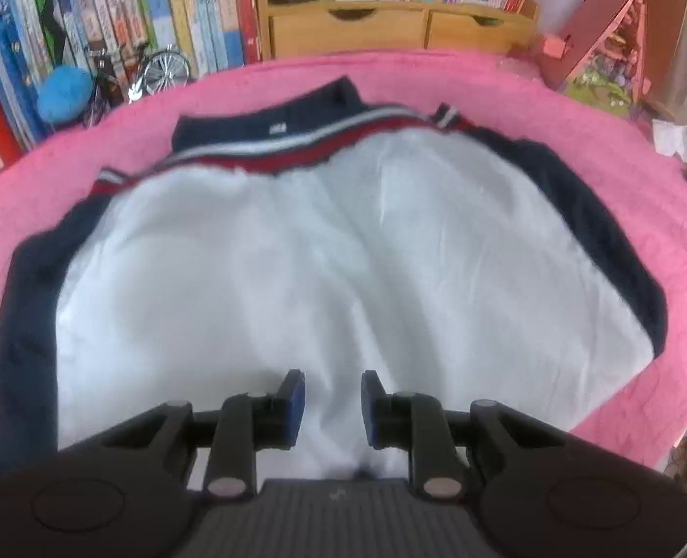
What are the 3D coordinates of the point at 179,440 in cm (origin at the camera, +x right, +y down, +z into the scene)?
(-3.8, 3.7, 7.4)

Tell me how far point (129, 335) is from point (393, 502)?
6.47 inches

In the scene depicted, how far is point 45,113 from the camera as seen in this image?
29.7 cm

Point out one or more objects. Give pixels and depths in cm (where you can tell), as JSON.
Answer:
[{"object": "pink blanket", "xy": [657, 219]}, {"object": "jacket", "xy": [337, 268], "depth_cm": 22.3}, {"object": "blue ball", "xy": [65, 94], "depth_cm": 29.9}, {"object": "pink cardboard house", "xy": [608, 38]}, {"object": "model bicycle", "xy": [151, 72], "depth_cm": 37.4}]

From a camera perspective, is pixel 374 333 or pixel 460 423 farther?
pixel 374 333

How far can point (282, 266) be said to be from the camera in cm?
21.8

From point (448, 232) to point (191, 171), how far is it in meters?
0.17

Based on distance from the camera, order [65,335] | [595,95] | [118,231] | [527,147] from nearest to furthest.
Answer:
1. [65,335]
2. [118,231]
3. [527,147]
4. [595,95]

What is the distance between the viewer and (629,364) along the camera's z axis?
0.611ft

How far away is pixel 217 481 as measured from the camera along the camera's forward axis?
6.3cm

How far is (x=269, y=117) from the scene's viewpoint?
297mm

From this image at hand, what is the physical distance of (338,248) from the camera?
0.23m

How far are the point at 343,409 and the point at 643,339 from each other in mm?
209

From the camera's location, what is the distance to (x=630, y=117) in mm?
442

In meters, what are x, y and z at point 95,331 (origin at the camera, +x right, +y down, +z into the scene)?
(-0.133, 0.027, 0.164)

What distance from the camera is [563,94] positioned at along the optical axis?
0.45m

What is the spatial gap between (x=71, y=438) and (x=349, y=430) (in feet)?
0.49

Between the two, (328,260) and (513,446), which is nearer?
(513,446)
